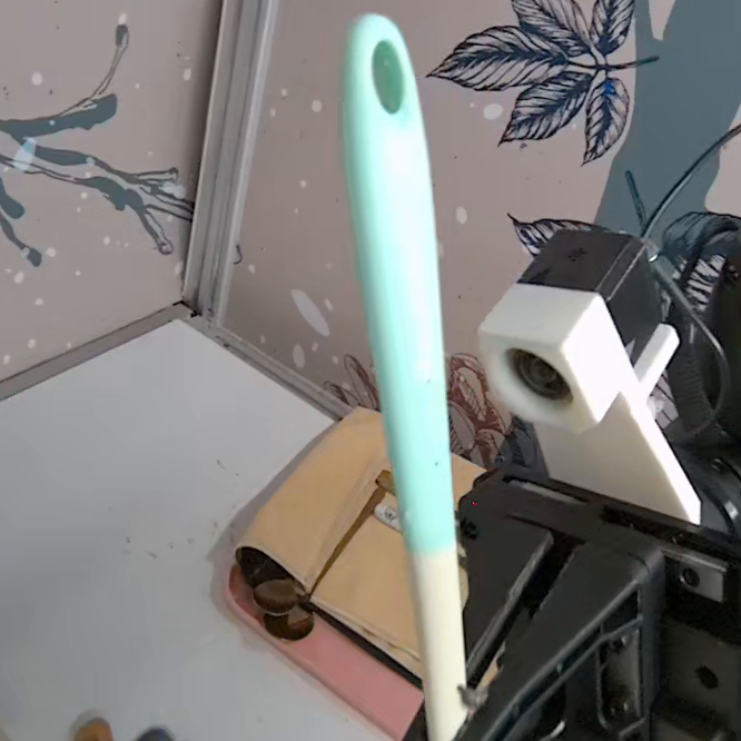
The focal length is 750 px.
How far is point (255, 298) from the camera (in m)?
0.951
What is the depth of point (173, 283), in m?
0.935
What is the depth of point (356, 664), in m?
0.603
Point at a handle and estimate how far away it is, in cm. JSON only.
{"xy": [408, 418], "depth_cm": 16.2}
